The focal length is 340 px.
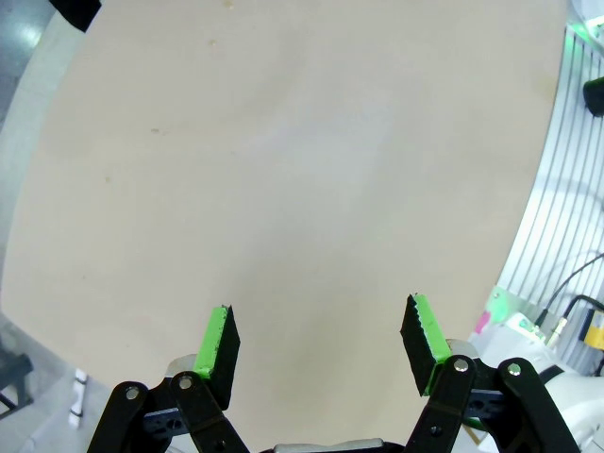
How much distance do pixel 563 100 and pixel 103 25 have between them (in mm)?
793

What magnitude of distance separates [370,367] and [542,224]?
1.367 feet

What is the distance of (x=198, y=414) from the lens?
8.1cm

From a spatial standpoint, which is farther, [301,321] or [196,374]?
[301,321]

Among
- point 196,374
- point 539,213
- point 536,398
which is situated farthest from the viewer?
point 539,213

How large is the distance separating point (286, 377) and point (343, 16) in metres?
0.421

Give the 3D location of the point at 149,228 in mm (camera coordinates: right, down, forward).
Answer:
(-167, -3, 352)

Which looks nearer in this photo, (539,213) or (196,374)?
(196,374)

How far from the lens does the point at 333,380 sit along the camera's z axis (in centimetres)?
37.2

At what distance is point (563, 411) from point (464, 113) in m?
0.380

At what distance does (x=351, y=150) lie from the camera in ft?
1.156

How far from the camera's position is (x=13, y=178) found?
3.854 ft

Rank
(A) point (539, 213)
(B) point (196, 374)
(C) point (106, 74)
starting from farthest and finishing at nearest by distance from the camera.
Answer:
(A) point (539, 213)
(C) point (106, 74)
(B) point (196, 374)

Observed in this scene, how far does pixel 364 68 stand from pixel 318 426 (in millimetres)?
424

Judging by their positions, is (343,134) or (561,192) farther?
(561,192)

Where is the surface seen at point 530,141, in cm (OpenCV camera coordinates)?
(29.2, -11.6, 35.9)

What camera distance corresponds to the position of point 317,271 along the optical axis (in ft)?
1.185

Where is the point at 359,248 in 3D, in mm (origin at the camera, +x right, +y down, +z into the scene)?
(61, 18, 361)

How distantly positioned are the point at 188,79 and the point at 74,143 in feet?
0.529

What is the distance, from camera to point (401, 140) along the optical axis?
0.353 meters

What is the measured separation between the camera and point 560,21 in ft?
1.133

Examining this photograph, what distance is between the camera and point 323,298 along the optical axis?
0.364m

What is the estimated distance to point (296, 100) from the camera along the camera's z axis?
346 millimetres
